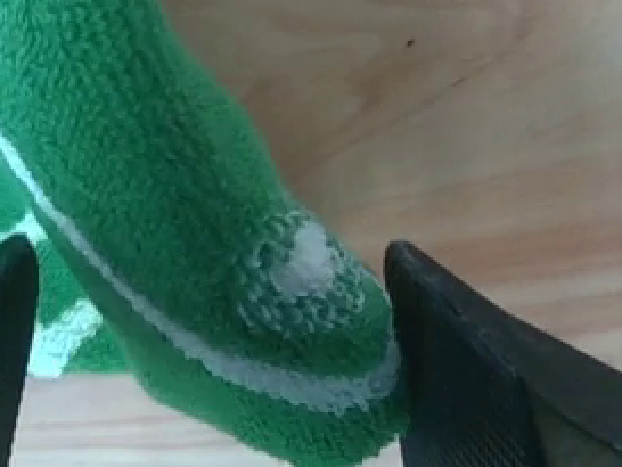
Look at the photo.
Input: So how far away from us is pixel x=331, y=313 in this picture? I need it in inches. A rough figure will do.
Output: That's 4 inches.
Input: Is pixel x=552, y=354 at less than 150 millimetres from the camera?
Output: Yes
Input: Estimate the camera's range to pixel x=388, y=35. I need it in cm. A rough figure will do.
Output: 16 centimetres or so.
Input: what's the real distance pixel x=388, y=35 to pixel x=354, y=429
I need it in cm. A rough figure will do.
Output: 7 centimetres or so.
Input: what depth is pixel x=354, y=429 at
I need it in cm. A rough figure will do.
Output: It's 11 centimetres away.
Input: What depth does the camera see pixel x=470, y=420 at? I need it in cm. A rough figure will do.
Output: Roughly 11 centimetres.
